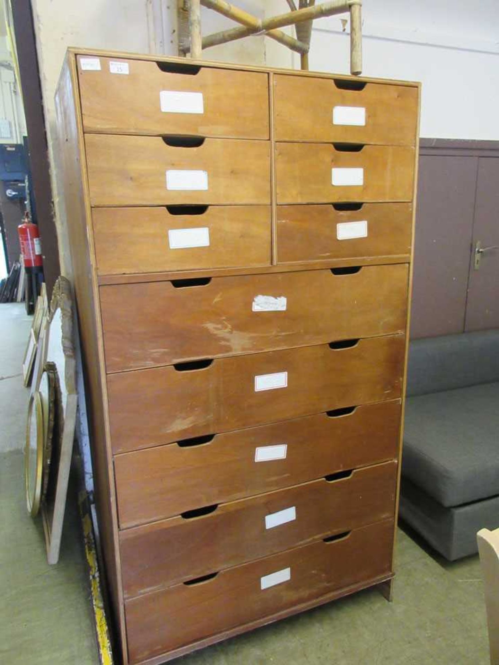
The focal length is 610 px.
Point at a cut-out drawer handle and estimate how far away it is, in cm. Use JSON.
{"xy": [179, 68], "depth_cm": 152.2}
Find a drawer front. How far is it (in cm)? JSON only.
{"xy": [249, 315], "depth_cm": 170.7}
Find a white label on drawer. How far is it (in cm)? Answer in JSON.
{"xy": [181, 102], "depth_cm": 151.8}
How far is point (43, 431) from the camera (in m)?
2.20
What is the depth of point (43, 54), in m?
1.99
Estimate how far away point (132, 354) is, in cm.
159.6
